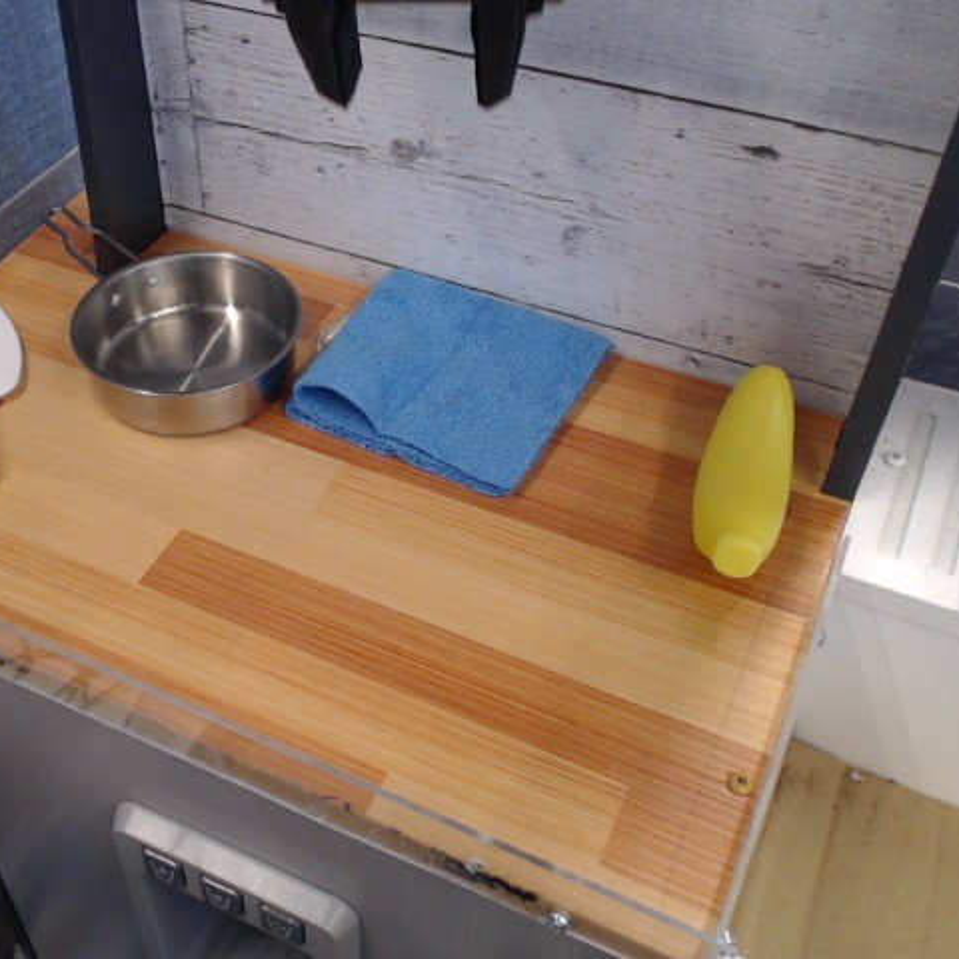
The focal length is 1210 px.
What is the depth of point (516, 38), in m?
0.393
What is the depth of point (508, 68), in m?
0.405
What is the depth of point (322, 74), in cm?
42.4
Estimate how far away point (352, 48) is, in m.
0.439
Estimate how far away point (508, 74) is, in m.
0.408
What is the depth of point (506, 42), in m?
0.394
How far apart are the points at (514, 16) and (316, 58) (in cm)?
7.1
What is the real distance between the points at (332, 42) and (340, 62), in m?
0.013
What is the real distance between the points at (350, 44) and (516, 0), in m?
0.075
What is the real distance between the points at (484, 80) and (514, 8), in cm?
3.2
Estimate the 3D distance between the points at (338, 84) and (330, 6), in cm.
3.2
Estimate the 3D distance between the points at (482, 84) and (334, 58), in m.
0.051
